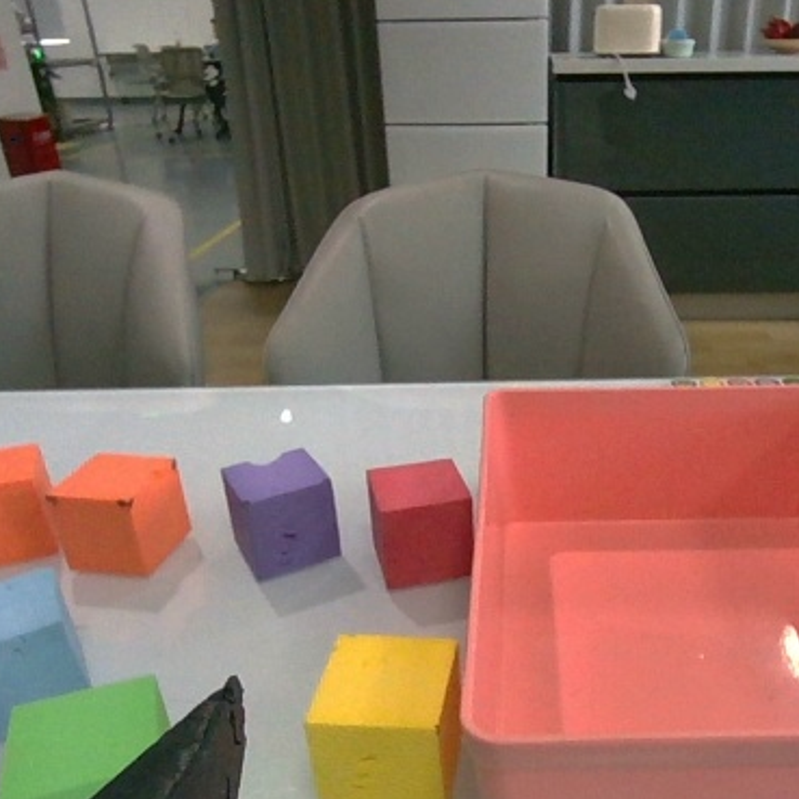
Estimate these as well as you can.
Estimate the camera's range to the mid-table blue block at [9, 648]. -> approximately 0.435 meters
Need the left-right offset of the mid-table blue block at [9, 648] wrt the fingertips. -> left: 0.257 meters
